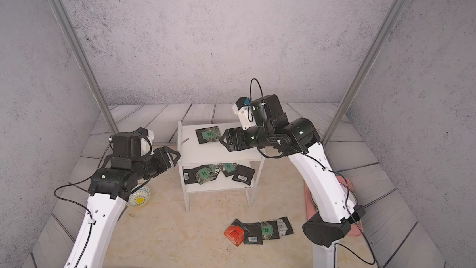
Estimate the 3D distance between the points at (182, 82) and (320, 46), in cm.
60.4
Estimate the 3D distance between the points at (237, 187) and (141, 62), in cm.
66.9
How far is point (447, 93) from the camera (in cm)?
61.3
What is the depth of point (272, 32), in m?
0.839
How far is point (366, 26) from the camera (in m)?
0.826
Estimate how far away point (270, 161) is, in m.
1.164
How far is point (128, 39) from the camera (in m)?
0.858
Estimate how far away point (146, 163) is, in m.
0.575
